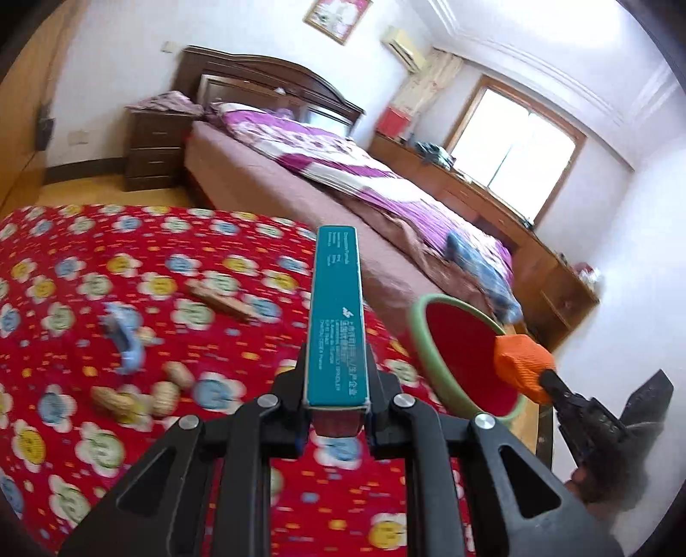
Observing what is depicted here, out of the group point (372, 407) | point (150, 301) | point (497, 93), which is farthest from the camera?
point (497, 93)

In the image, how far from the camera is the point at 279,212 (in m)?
0.884

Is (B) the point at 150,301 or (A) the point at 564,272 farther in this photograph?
(A) the point at 564,272

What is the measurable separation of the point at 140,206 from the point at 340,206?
2.491 feet

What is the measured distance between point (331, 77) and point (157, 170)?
6.112 ft

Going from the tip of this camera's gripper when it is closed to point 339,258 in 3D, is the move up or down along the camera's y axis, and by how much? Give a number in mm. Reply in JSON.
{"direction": "up", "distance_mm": 45}

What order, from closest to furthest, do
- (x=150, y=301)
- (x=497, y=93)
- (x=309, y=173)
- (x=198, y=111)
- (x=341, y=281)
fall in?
1. (x=341, y=281)
2. (x=150, y=301)
3. (x=309, y=173)
4. (x=198, y=111)
5. (x=497, y=93)

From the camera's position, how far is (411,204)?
1.386 m

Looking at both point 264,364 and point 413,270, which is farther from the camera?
point 413,270

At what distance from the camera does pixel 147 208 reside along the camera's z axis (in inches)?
11.78

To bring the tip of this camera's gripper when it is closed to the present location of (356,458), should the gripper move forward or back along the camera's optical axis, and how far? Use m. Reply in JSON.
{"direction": "forward", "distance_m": 0.047}

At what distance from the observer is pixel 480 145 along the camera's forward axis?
2.764 meters

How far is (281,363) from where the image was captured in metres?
0.224

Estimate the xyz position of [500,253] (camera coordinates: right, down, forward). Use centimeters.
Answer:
(110.7, -20.2, 156.8)

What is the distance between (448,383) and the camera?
0.857ft

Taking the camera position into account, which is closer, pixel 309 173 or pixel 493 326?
pixel 493 326

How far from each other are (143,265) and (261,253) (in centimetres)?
15.8

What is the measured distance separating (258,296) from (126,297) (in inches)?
5.72

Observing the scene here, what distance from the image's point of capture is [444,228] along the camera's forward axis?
49.85 inches

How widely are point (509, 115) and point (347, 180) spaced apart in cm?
312.9

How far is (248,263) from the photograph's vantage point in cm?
31.4

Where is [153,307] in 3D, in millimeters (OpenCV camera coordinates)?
(-175, 23, 202)

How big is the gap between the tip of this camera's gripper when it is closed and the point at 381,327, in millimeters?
200

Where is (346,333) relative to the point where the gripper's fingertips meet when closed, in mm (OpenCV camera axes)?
(2, -18, -45)

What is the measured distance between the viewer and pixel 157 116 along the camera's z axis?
102.2 centimetres

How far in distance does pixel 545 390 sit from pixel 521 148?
3.566 m

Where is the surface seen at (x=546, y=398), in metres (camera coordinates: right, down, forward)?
(0.203, 0.114, 0.180)
